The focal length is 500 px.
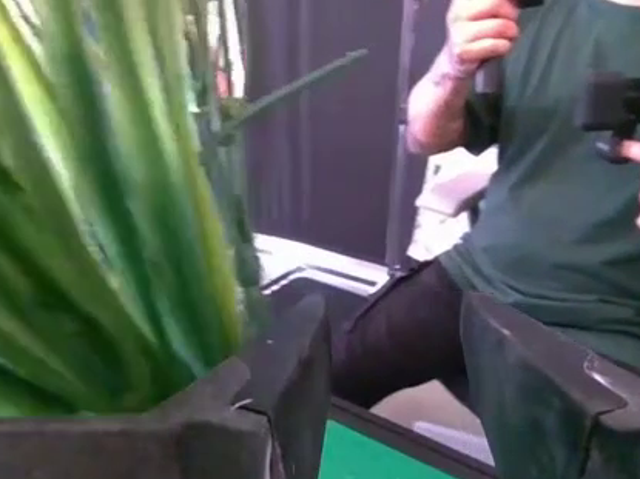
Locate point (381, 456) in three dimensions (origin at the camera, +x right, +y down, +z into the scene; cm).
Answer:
(3.7, 12.9, 29.5)

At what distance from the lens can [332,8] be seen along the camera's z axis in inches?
81.97

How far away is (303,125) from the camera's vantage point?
7.804 ft

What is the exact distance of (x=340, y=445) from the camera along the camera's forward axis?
0.993 ft

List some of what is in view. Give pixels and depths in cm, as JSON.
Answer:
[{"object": "dark green shirt", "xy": [592, 179], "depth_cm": 64.0}]

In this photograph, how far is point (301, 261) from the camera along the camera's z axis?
2.53 meters

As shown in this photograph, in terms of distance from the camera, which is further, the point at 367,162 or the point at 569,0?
the point at 367,162

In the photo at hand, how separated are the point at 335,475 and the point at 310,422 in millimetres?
228

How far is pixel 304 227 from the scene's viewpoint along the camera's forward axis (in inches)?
101.97

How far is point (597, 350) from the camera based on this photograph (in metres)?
0.63

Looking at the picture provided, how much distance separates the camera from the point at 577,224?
65.4cm

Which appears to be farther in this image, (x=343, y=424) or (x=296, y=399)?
(x=343, y=424)

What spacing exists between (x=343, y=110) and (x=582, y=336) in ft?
5.81

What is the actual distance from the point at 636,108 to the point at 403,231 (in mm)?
1912

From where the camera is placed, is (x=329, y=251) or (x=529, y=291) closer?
(x=529, y=291)

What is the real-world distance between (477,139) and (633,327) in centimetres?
34.1

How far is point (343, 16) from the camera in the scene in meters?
2.07

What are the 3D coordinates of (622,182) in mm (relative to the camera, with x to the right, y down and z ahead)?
(389, -73, 615)
